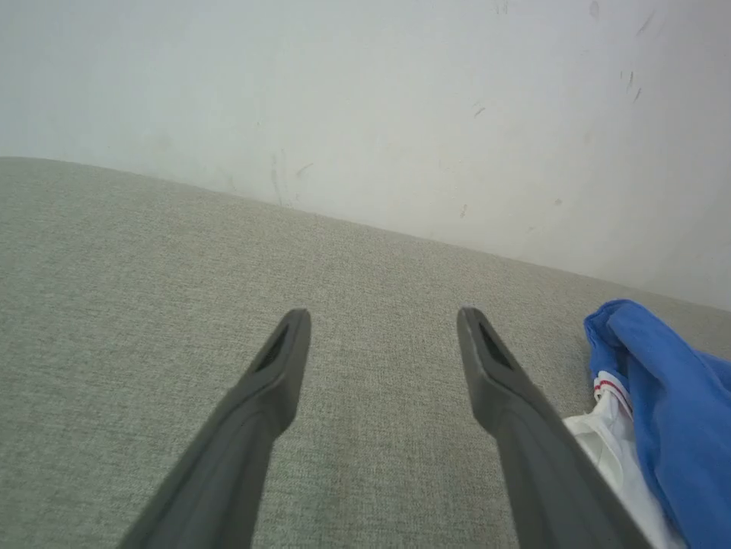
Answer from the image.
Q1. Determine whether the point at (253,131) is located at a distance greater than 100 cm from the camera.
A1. No

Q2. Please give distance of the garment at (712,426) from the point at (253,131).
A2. 52 cm

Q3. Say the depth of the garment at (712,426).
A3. 16 cm

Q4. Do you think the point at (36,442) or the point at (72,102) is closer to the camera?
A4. The point at (36,442)

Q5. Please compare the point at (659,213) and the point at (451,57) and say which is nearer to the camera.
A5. The point at (451,57)

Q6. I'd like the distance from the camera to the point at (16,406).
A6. 16 cm

